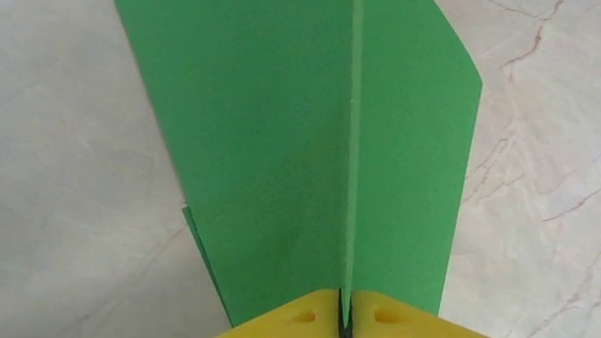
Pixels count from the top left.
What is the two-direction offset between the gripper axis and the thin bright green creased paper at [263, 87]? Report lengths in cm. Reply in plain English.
The sideways and vertical offset from the gripper's axis to the thin bright green creased paper at [263, 87] is 2.3 cm left and 2.5 cm up.
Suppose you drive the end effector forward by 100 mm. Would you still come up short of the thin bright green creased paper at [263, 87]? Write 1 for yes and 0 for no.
0
